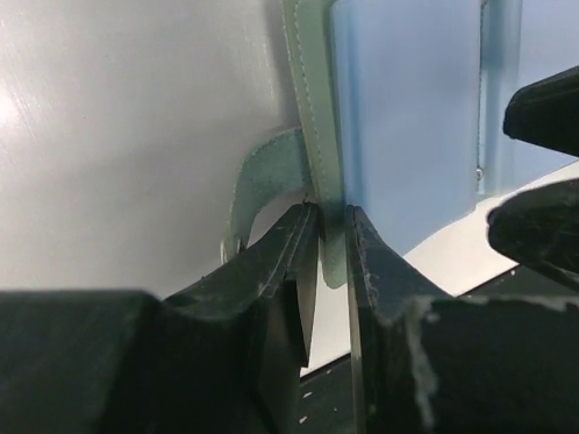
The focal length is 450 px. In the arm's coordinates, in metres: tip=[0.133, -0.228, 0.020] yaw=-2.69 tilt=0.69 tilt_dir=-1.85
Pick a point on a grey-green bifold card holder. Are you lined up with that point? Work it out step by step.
Grey-green bifold card holder: pixel (412, 54)
Spot straight below the gripper: (329, 205)
Gap right in the picture ≈ 0.029 m
Gap up in the picture ≈ 0.047 m
Picture right, in the arm's axes = (cos(yaw), sin(yaw)) = (cos(-2.69), sin(-2.69)) = (-0.900, -0.436)
Picture up, in the arm's axes = (-sin(yaw), cos(yaw)) = (0.436, -0.900)
Move = gap right * picture right + gap up * picture up = 0.029 * (-0.900, -0.436) + 0.047 * (0.436, -0.900) = (-0.006, -0.055) m
Goal = tip + move = (0.133, -0.228) + (-0.006, -0.055) = (0.127, -0.283) m
Length of the move = sqrt((-0.006)^2 + (-0.055)^2) = 0.055 m
Lined up (within 0.02 m)? 0.055 >= 0.02, so no
